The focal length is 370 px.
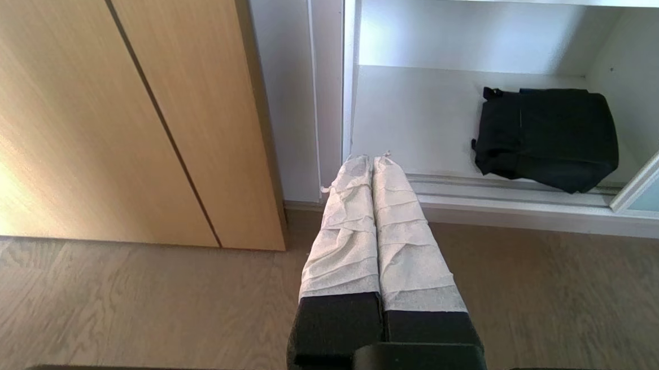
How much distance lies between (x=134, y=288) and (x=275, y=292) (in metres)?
0.323

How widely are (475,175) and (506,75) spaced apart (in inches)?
19.46

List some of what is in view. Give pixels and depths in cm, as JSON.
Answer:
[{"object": "wooden floor", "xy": [140, 305], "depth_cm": 80.6}]

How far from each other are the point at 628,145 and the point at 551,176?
24.9 cm

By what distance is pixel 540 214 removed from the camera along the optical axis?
886 millimetres

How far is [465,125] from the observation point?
1065 millimetres

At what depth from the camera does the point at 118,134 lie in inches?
23.76

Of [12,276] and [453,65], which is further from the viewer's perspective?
[453,65]

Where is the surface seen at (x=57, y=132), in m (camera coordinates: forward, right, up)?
(0.611, -0.453, 0.088)

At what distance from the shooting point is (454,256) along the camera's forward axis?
87.4cm

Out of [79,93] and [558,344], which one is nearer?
[79,93]

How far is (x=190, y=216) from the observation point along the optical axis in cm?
77.8

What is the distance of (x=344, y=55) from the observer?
660 millimetres

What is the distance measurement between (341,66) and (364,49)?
0.643 metres

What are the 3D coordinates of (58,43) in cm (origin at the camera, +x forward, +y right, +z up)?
(48.3, -35.6, 18.6)

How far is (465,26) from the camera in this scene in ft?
3.734

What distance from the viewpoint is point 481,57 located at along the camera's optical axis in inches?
47.62

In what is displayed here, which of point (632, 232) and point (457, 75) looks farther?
point (457, 75)
